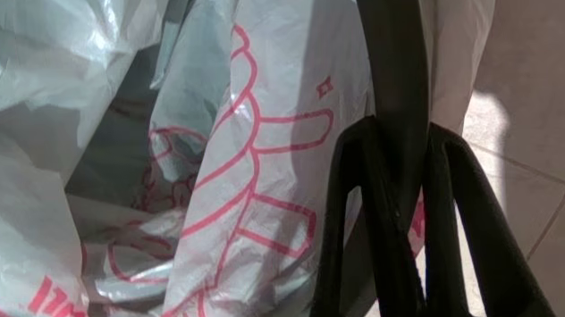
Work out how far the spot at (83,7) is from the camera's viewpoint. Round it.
23 centimetres.

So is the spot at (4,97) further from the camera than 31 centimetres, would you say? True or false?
False.

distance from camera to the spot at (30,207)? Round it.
22 centimetres.

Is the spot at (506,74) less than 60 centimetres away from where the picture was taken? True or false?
True.

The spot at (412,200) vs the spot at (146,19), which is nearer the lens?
The spot at (412,200).

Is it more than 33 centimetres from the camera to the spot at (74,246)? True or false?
False.

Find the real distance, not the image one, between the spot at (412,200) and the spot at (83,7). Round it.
17 centimetres.

